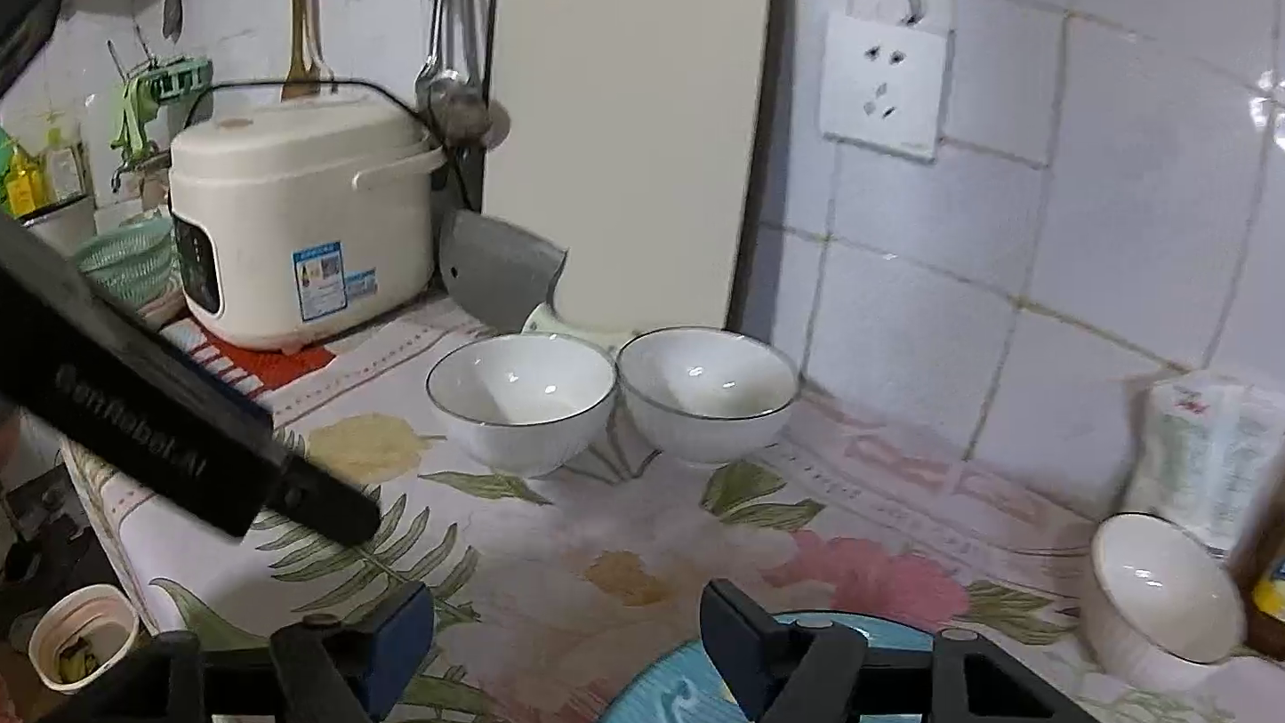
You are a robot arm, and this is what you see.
Input: From the camera's viewpoint, on which side of the socket is the rice cooker located: right or left?
Output: left
Input: Splitting the image down the middle, would the right piece hold more or less of the rice cooker than the left piece?
Output: less
Input: Is the claim 'the socket is not on the left side of the photo' correct?
Output: yes
